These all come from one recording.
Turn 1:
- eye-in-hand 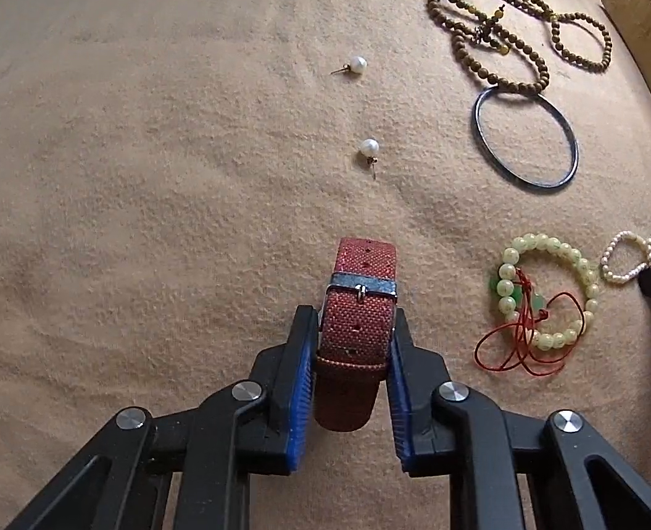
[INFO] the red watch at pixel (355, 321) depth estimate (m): 0.102
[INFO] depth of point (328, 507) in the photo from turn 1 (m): 0.133
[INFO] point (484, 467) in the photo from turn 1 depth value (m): 0.057
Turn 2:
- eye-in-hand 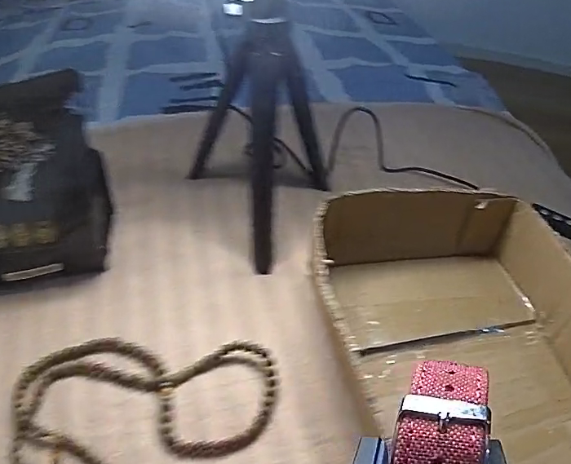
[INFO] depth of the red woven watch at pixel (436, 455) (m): 0.090
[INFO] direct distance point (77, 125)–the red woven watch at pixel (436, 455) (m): 0.291
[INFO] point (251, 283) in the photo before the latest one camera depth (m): 0.151
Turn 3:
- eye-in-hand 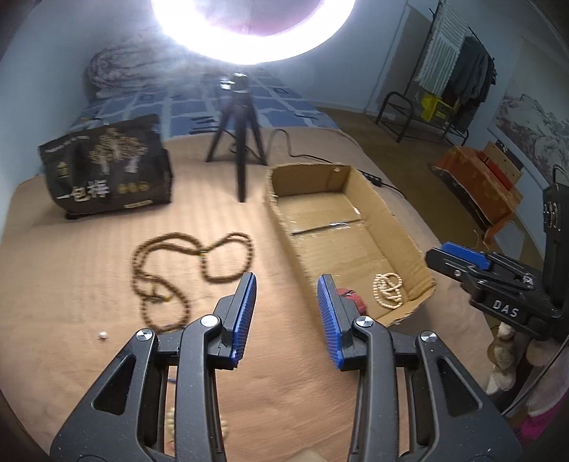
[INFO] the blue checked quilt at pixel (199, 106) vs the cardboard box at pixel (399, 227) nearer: cardboard box
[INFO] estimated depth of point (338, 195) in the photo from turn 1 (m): 0.163
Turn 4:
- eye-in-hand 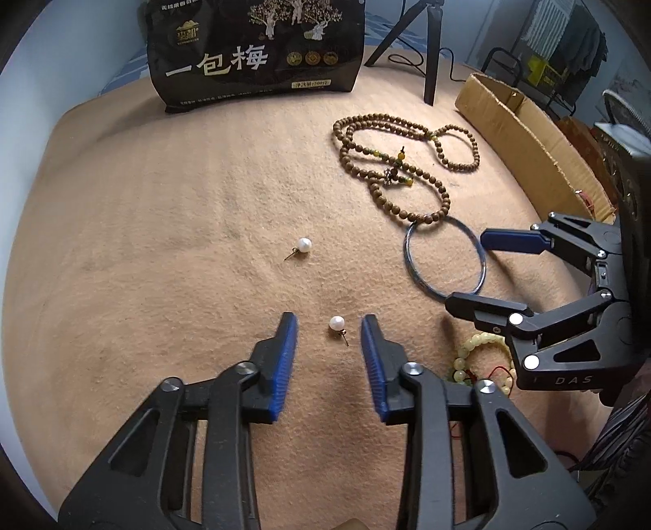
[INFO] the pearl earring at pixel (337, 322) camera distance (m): 0.137
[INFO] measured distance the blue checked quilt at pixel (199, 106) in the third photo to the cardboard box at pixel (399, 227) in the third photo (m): 0.685
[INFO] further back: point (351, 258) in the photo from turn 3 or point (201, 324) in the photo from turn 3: point (351, 258) in the photo from turn 3
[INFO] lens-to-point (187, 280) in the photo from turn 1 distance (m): 0.149
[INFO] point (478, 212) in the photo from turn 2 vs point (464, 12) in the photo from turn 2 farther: point (464, 12) in the photo from turn 2
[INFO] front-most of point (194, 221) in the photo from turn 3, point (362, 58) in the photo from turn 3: point (194, 221) in the photo from turn 3
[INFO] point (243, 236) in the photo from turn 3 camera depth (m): 0.300
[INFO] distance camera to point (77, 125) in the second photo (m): 0.300
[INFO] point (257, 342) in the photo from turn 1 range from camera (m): 0.146
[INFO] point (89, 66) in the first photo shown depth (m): 0.167
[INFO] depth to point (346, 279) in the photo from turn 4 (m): 0.151
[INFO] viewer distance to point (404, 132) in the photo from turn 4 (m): 0.223
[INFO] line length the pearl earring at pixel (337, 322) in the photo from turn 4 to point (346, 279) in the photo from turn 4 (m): 0.028
